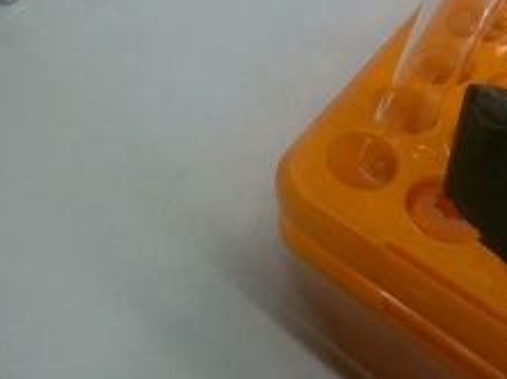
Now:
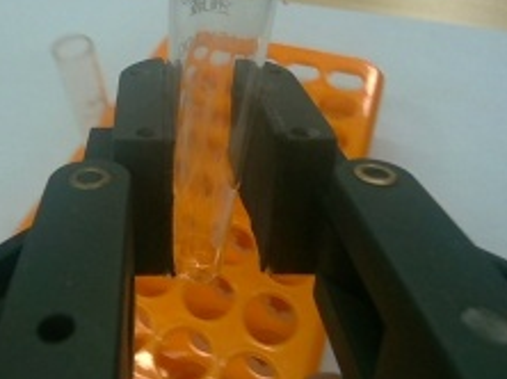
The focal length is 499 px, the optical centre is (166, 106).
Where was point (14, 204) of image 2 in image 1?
[334, 18]
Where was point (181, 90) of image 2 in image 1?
moved
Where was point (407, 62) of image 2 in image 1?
out of view
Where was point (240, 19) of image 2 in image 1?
moved
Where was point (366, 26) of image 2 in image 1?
out of view
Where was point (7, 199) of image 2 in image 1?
[325, 13]
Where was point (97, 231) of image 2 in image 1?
on the gripper
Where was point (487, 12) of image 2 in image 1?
out of view
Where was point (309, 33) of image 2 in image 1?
out of view
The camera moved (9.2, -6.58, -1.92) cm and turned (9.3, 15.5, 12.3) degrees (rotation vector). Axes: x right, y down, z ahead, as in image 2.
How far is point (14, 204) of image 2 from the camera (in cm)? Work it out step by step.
In image 1: (334, 18)
Lens distortion: small
With the camera's turn undone = (334, 18) rotated by (-9.3, -15.5, -12.3) degrees = (180, 84)
Shift in x = 180 − 14 = 166 px
Pixels from centre = 180 − 166 = 14 px
Depth = (focal length × move right − pixels from centre × move ahead) / shift = (499 × 9.2 − 14 × (-1.92)) / 166 = (4590.8 − (-26.88)) / 166 = 4617.68 / 166 = 27.8 cm
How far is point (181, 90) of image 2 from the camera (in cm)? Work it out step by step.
In image 1: it moved, so can't triangulate
Estimated depth ≈ 7.9 cm
